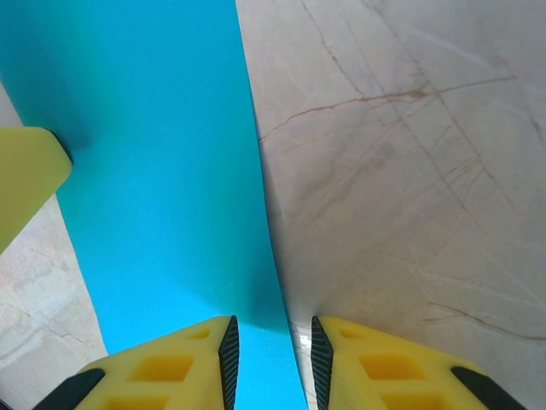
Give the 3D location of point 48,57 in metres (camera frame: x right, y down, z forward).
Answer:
(-0.071, -0.047, 0.106)

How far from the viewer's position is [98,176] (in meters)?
0.12

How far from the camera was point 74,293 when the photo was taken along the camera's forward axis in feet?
0.52

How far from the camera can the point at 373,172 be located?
0.07 meters

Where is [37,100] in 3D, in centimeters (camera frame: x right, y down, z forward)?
(-8.2, -3.7, 11.7)

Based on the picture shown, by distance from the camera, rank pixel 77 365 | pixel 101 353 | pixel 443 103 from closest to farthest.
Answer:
pixel 443 103
pixel 101 353
pixel 77 365

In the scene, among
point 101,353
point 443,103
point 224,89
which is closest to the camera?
point 443,103

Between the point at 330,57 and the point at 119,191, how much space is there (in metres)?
0.08

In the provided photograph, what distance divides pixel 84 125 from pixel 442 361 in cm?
11.8

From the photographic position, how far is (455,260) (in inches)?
2.66

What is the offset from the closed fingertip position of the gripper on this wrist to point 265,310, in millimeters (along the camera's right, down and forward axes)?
(-2, -4, 6)

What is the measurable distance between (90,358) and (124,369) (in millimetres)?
141

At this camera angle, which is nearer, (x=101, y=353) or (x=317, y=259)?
(x=317, y=259)

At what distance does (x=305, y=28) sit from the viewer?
0.215 feet

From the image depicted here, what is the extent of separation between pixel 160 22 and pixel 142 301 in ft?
0.32

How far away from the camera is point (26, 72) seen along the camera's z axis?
11.4cm

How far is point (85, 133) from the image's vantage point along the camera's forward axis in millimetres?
110

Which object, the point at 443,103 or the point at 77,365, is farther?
the point at 77,365

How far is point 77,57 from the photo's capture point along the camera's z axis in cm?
9.9

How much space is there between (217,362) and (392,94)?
0.06 metres

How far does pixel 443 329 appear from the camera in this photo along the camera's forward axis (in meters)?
0.07

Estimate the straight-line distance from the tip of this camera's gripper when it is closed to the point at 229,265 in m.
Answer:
0.02

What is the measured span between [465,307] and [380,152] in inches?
1.46

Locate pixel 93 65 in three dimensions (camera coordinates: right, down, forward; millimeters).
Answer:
(-51, -41, 97)

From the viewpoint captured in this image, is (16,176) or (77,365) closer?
(16,176)

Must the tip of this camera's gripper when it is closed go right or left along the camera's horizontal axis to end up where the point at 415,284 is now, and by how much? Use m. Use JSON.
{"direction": "right", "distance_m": 0.031}

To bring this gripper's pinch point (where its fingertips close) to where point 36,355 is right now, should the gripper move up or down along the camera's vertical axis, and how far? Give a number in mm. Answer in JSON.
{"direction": "down", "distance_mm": 64}
